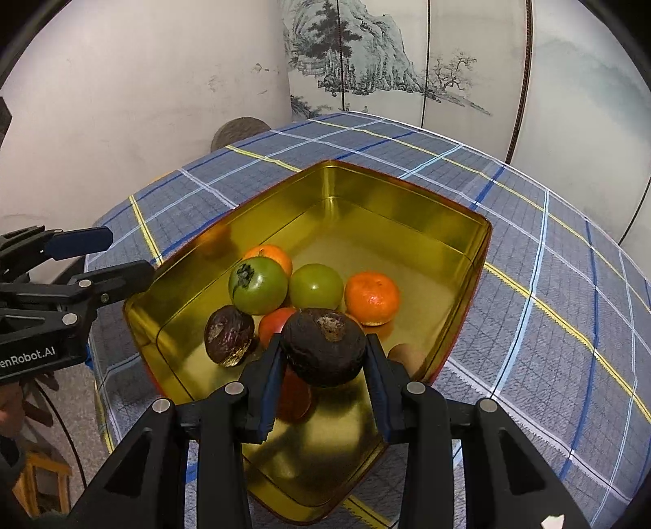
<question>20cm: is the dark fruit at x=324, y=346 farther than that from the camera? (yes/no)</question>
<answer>no</answer>
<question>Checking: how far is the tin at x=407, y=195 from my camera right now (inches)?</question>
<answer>8.4</answer>
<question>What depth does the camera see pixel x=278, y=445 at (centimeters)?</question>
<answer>12.1</answer>
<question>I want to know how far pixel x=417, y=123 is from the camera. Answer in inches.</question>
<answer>36.9</answer>
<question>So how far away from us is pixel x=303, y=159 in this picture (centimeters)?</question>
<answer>35.8</answer>
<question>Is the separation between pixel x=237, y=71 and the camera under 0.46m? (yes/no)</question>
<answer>no</answer>
